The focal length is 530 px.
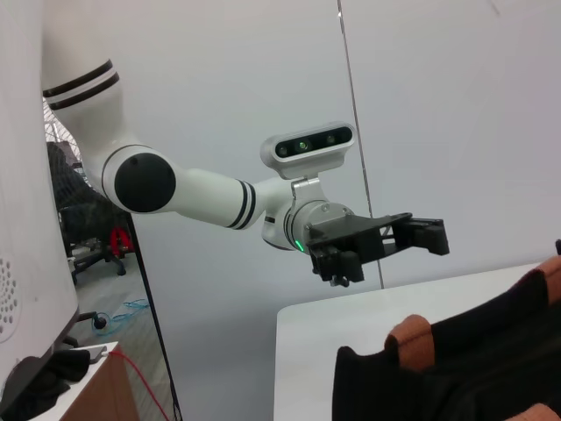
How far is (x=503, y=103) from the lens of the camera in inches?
33.09

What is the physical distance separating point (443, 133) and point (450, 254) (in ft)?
0.67

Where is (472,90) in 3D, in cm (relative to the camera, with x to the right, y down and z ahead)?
(29.2, -19.0, 83.8)

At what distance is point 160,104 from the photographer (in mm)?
845

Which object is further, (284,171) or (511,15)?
(511,15)

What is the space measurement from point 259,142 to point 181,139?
0.12 meters

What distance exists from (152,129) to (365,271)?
0.42 meters

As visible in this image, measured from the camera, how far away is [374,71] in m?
0.83

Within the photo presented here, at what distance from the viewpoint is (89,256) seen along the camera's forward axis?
4331mm

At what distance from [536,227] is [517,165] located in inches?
4.35

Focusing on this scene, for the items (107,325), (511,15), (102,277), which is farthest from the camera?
(102,277)

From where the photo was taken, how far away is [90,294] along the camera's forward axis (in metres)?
3.61

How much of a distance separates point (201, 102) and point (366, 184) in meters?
0.30

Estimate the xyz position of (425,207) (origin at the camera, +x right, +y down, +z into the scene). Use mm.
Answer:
(229, -7, 877)

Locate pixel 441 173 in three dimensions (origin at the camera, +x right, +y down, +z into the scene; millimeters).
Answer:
(251, -63, 865)

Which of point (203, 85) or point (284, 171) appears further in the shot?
point (203, 85)

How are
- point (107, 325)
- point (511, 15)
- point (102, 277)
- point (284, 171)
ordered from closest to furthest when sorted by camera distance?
point (284, 171) < point (511, 15) < point (107, 325) < point (102, 277)

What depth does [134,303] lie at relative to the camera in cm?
327.8

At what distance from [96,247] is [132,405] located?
318.9 centimetres

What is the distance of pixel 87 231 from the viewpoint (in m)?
4.10

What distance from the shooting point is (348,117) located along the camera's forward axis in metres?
0.85

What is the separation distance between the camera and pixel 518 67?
2.720 ft
